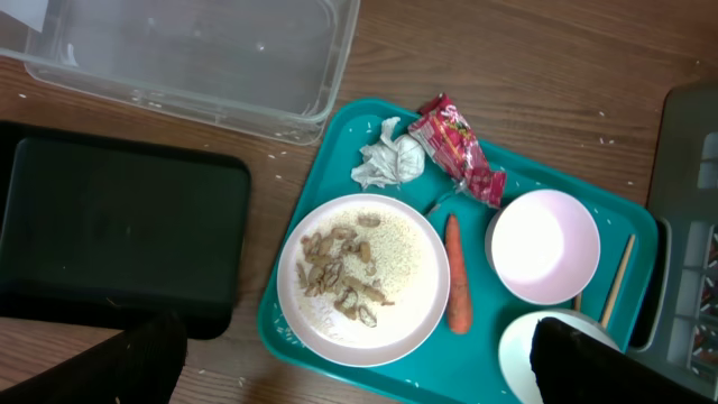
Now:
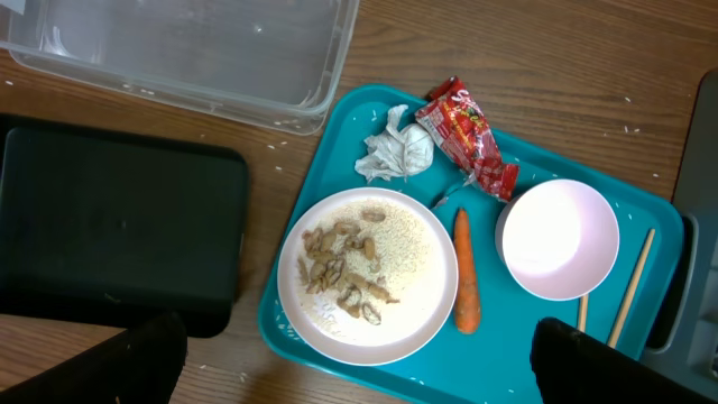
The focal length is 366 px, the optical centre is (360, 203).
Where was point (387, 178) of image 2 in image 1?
[381, 186]
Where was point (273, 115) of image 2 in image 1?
[273, 126]
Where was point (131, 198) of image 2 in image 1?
[136, 205]
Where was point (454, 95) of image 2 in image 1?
[443, 110]
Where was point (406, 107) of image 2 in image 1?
[399, 119]
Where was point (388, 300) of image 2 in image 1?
[384, 302]
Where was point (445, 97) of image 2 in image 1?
[435, 111]
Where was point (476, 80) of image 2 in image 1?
[463, 95]
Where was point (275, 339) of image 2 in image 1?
[274, 342]
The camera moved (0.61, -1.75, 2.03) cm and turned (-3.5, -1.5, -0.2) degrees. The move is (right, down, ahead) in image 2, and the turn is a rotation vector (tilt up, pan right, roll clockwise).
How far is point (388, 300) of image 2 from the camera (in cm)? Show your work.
Match in image 1: (384, 302)
Lens distortion: small
With the camera's turn undone = (384, 302) rotated by (3.5, 1.5, 0.2) degrees = (393, 279)
Parallax in y = 279 - 300 = -21 px
Pixels from centre = 279 - 203 = 76 px
Depth = (focal length * move down - pixels from centre * move ahead) / parallax = (366 * (-1.75) - 76 * 2.03) / (-21) = (-640.5 - 154.28) / (-21) = -794.78 / (-21) = 37.8 cm
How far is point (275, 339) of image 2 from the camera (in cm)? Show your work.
Match in image 1: (274, 342)
Lens distortion: small
With the camera's turn undone = (274, 342) rotated by (3.5, 1.5, 0.2) degrees = (285, 316)
Parallax in y = 316 - 339 = -23 px
Pixels from centre = 316 - 203 = 113 px
Depth = (focal length * move down - pixels from centre * move ahead) / parallax = (366 * (-1.75) - 113 * 2.03) / (-23) = (-640.5 - 229.39) / (-23) = -869.89 / (-23) = 37.8 cm
